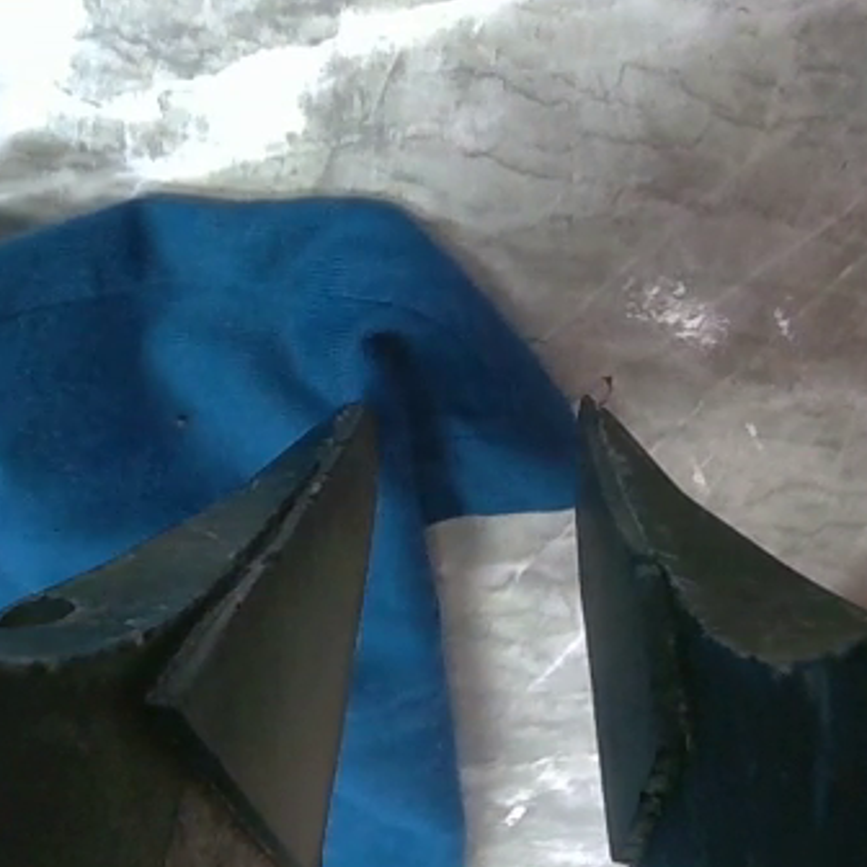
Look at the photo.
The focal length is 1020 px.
Could you estimate how far the cloth at [50, 385] is from the fingertips of the gripper? -> Approx. 5.9 centimetres
